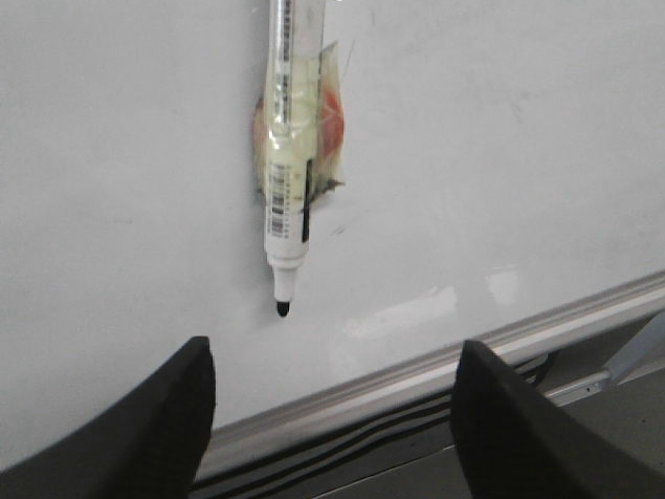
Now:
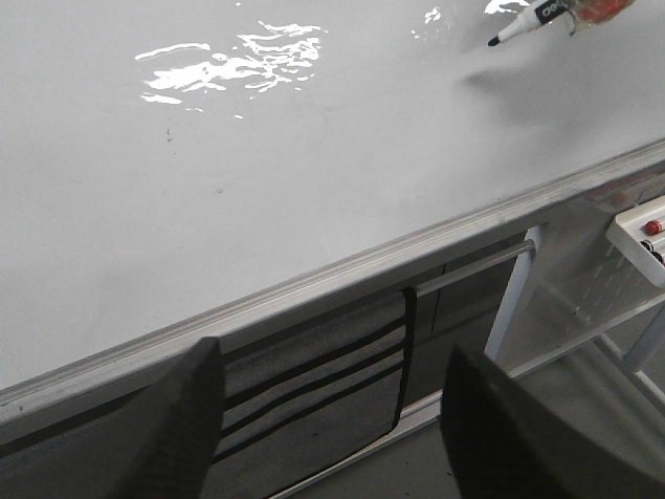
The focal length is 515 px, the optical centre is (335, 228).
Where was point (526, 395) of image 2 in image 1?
on the gripper
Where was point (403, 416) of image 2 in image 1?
hidden
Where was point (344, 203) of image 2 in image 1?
[511, 232]
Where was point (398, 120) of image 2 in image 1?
[619, 102]
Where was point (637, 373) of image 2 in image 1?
out of view
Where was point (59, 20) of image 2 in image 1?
out of view
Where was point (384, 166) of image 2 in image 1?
[583, 175]
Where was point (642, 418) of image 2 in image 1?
out of view
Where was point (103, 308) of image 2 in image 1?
hidden
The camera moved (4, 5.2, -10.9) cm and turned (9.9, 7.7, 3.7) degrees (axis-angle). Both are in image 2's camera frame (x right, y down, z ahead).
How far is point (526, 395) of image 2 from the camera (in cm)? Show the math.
In image 1: it moves with the camera, so can't triangulate
Depth ≈ 9.0 cm
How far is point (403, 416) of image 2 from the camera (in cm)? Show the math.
In image 1: hidden, so can't triangulate
Depth ≈ 66.5 cm
